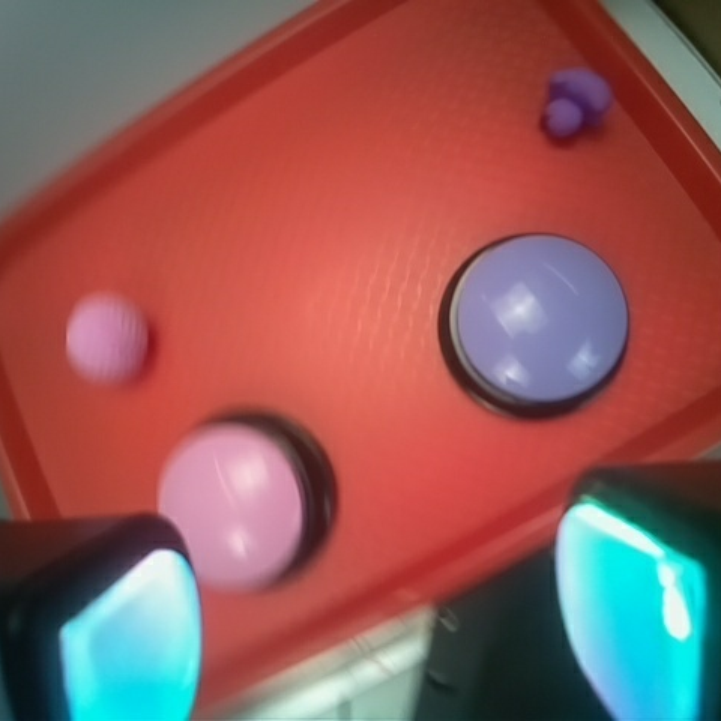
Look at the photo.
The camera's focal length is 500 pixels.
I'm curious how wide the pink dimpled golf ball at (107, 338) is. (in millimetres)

40

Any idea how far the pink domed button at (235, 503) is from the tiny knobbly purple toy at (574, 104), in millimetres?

248

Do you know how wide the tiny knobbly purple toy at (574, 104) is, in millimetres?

30

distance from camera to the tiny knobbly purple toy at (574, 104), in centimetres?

23.4

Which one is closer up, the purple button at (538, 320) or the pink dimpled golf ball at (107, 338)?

purple button

